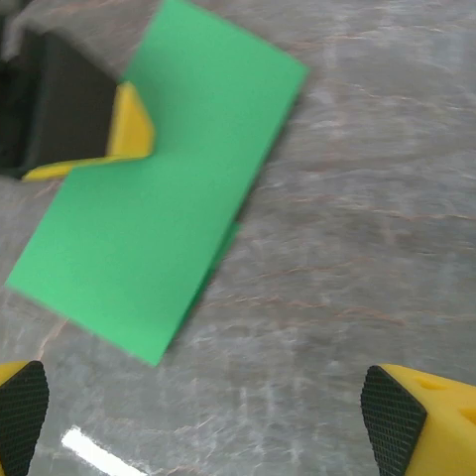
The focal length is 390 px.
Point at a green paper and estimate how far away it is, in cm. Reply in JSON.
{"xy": [123, 248], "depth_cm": 21.0}
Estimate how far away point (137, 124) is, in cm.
19.3
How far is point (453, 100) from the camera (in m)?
0.21
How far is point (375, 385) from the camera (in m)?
0.09
